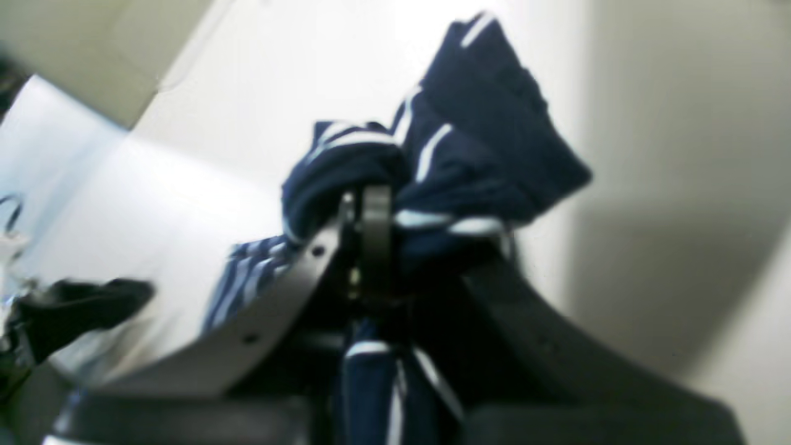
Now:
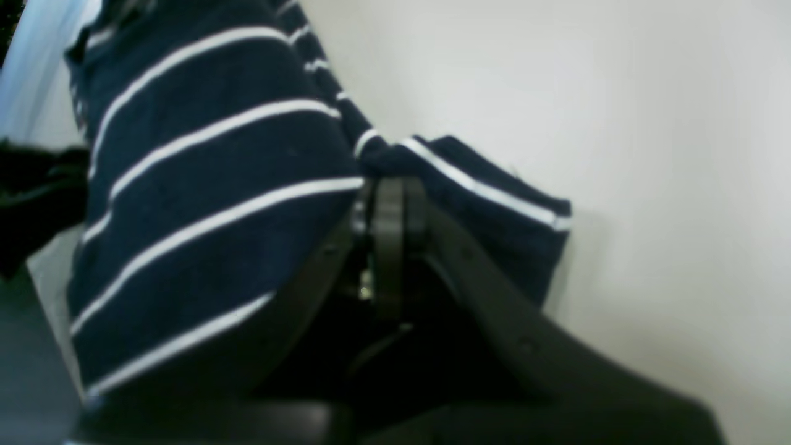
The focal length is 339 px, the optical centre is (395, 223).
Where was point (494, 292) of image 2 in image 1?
on the gripper
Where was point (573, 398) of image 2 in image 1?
on the gripper
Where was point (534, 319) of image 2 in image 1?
on the gripper
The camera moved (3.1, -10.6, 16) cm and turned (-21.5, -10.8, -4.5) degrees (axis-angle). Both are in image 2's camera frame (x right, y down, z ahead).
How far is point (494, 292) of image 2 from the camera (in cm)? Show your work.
Same point in image 1: it moves with the camera, so can't triangulate
Depth by eye ≈ 7.0 cm
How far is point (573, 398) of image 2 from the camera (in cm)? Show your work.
Same point in image 1: it moves with the camera, so can't triangulate
Depth by eye ≈ 4.8 cm
